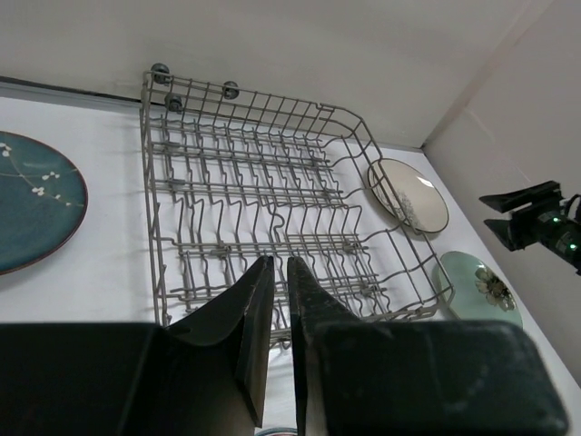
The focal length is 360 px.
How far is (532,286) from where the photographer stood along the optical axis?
2.593 ft

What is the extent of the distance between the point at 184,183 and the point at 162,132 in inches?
4.49

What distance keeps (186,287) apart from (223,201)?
0.168 meters

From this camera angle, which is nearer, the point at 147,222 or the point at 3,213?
the point at 3,213

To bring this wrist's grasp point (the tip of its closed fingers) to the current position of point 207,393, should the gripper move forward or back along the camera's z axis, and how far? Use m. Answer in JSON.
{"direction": "back", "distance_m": 0.093}

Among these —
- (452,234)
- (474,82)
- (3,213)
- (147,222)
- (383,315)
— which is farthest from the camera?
(474,82)

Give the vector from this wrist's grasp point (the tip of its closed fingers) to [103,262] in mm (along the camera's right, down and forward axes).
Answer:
(-228, 32, 287)

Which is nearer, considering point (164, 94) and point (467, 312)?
point (164, 94)

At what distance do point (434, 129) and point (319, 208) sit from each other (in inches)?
20.56

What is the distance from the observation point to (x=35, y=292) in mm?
385

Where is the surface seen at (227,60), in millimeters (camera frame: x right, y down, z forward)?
(-116, -288, 626)

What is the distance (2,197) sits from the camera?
16.60 inches

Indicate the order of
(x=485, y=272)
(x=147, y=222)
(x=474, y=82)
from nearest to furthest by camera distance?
(x=147, y=222), (x=485, y=272), (x=474, y=82)

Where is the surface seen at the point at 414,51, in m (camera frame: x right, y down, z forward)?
(0.257, -0.363, 0.745)

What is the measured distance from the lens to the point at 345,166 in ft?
2.562

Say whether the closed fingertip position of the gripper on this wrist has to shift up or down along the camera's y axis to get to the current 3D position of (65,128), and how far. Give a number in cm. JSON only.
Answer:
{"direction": "up", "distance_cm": 15.9}

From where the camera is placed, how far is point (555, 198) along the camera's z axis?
582 mm

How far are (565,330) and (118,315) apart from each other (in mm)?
847

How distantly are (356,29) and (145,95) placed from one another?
1.314 ft

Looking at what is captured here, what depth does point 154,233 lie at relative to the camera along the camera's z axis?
0.483 meters

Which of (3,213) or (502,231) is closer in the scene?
(3,213)

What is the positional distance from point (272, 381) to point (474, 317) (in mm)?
425

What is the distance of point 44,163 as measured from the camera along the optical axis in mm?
457

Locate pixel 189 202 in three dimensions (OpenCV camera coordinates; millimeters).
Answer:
(-160, -32, 545)

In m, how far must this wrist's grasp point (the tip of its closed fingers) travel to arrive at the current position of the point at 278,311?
0.362

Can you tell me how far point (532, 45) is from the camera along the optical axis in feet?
2.548

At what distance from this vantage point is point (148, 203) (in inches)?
19.85
